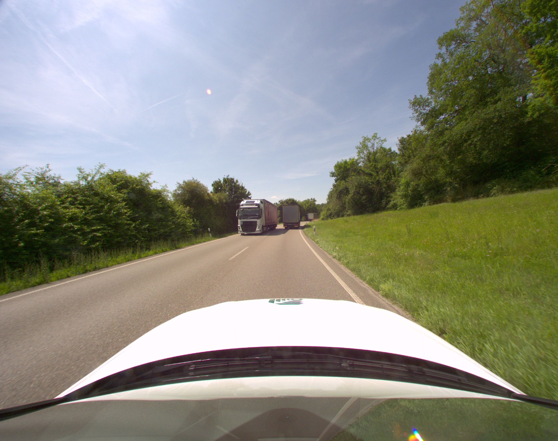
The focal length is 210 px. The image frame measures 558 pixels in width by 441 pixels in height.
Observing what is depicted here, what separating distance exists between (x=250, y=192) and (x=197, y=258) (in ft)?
95.1

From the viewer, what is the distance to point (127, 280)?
5.53m

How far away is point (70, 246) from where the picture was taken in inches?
315

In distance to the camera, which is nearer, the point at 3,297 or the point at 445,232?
the point at 3,297

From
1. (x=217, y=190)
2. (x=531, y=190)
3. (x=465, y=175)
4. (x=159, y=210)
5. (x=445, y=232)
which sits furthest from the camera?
(x=217, y=190)

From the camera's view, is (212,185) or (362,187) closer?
(212,185)

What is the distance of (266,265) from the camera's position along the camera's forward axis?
7.17 meters

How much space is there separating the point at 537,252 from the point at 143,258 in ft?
42.5

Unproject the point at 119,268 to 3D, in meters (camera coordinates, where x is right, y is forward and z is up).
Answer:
(-5.57, 7.13, -1.67)

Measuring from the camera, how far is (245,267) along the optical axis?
22.4 ft

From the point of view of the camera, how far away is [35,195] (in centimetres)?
725

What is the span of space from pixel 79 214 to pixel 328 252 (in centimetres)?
1065

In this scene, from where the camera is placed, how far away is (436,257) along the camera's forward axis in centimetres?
643

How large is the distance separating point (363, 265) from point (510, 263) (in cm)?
317

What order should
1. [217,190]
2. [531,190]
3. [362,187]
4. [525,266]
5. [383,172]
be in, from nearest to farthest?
[525,266], [531,190], [217,190], [362,187], [383,172]

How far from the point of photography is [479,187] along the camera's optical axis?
2120 cm

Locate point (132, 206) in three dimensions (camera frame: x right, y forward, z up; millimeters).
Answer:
(-9531, 13248, 803)

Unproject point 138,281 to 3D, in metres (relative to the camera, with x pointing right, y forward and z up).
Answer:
(-3.83, 5.54, -1.62)

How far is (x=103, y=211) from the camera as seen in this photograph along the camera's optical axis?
10.2 m

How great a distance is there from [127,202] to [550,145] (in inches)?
1232

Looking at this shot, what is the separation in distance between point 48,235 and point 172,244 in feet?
17.3

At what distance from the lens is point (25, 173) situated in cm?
874

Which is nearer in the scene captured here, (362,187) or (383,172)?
(362,187)
